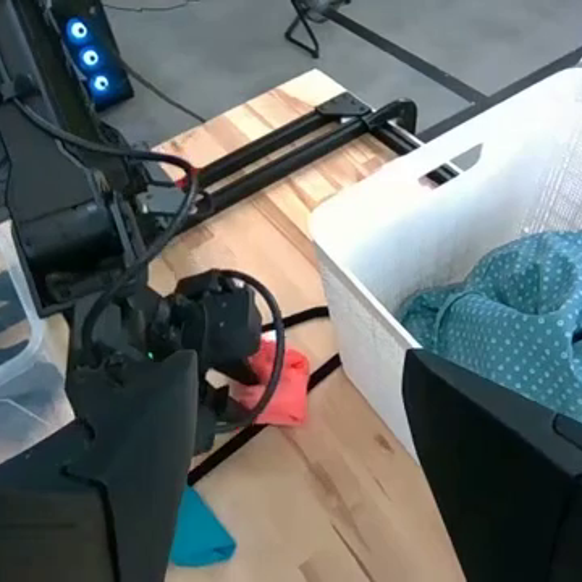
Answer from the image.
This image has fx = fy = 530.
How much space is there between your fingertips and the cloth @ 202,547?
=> About 410 millimetres.
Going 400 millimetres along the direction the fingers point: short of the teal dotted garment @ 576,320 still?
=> No.
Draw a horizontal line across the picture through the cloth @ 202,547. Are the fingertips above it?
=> Yes.
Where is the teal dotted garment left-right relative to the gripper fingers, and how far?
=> 182 millimetres to the right.
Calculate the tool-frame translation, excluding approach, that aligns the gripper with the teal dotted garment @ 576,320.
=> 182 millimetres to the right, then 77 millimetres down.
